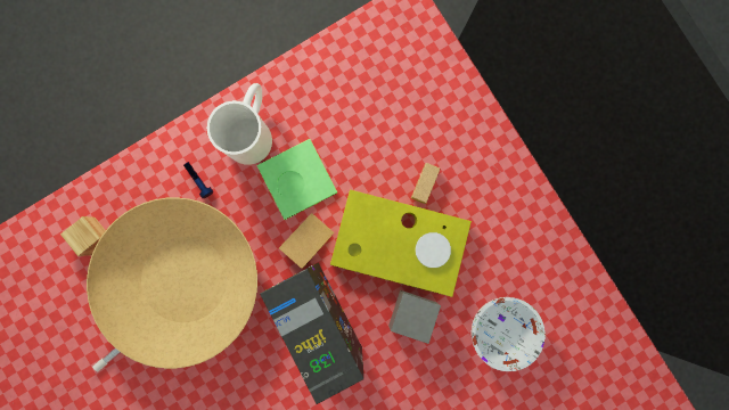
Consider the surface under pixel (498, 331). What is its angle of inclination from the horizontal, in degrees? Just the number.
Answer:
0
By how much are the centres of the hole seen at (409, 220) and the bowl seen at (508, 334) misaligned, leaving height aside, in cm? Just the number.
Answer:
20.0
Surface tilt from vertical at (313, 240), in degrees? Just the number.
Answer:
71
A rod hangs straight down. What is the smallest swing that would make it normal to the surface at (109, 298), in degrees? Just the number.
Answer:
46
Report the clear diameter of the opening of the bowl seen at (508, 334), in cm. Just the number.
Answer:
8.9
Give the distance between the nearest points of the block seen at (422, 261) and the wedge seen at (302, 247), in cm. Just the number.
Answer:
0.7
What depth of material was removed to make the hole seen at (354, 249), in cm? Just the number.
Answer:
1.0
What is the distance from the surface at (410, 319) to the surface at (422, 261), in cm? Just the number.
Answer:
7.9
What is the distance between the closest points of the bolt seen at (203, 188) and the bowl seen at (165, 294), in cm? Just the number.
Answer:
2.5
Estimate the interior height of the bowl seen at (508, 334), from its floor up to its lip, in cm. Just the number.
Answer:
3.8
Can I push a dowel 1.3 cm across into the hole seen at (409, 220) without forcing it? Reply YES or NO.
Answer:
YES
